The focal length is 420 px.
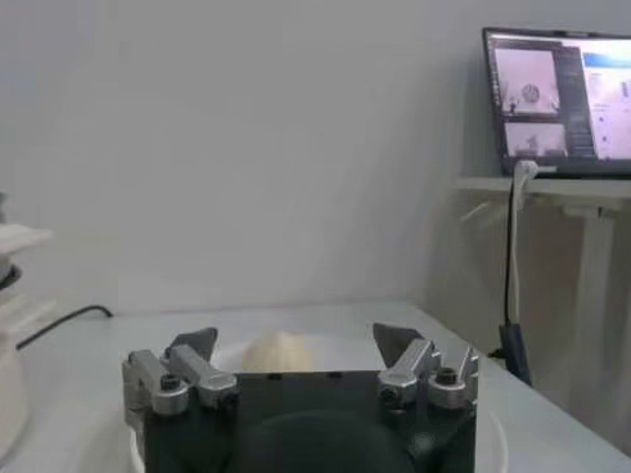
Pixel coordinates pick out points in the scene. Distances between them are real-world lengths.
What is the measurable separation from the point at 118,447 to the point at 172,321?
0.335 meters

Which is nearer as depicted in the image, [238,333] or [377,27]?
[238,333]

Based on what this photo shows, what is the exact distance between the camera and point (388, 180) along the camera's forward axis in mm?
745

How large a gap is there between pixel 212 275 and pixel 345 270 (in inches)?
9.06

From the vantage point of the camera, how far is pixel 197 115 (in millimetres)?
654

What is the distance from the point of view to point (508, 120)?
27.26 inches

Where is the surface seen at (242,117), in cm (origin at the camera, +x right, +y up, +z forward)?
(-11.8, 18.9, 67.1)

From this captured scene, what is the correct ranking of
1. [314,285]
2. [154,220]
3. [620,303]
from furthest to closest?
1. [314,285]
2. [154,220]
3. [620,303]

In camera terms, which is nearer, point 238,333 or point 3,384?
point 3,384

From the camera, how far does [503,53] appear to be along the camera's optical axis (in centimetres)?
70.8

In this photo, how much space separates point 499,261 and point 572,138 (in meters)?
0.237

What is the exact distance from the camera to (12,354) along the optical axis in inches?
13.57

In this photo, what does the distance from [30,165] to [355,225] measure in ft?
1.727

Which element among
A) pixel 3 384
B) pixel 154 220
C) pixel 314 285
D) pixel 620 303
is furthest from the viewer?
pixel 314 285

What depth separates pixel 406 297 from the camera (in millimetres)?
788

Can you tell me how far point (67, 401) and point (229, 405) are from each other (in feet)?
1.248

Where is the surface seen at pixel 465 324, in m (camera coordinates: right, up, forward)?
(0.284, -0.168, 0.823)

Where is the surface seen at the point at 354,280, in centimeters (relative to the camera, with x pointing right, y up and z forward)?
(6.7, -7.9, 76.0)

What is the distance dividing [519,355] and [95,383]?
512 mm

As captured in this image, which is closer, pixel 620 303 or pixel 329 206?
pixel 620 303

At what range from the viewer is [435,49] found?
2.385 ft

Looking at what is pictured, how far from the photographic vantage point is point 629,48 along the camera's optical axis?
2.522 feet

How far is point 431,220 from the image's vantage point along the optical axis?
2.537ft
